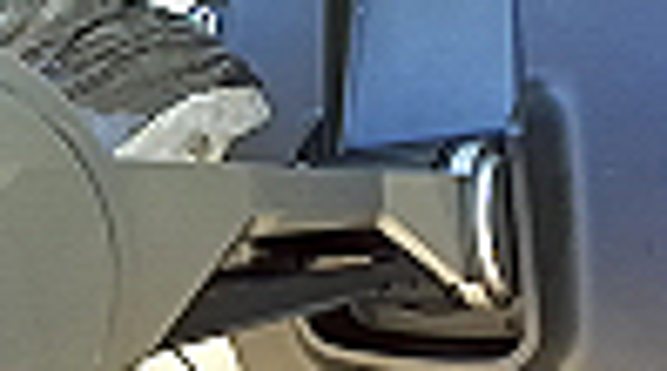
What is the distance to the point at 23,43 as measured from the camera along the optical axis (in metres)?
0.34

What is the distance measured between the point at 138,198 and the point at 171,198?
1.9cm

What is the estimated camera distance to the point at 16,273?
149 mm

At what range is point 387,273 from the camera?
354 millimetres

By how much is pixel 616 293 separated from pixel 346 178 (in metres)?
0.21

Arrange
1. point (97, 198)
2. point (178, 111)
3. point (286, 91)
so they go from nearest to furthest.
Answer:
1. point (97, 198)
2. point (178, 111)
3. point (286, 91)

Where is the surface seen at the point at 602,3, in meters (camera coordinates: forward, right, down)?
(0.437, 0.193, -0.131)

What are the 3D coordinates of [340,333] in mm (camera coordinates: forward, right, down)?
(558, 6, 134)

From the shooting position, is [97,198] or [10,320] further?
[97,198]

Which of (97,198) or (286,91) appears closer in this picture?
(97,198)

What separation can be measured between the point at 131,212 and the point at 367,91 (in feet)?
1.42

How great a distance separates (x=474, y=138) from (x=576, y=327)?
0.15 meters

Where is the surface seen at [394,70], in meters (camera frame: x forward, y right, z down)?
(0.576, 0.057, -0.109)

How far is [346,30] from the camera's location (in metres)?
0.62

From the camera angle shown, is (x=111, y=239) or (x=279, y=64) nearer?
(x=111, y=239)

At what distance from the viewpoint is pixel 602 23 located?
436 mm

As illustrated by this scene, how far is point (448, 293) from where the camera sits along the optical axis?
45.5cm

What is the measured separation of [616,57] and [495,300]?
0.630 feet

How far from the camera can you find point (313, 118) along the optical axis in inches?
23.84

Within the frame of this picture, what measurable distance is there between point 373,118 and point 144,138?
278 millimetres

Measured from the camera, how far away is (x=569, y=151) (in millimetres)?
441

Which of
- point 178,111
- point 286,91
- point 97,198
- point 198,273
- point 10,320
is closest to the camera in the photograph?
point 10,320

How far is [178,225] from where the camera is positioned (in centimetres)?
20.6
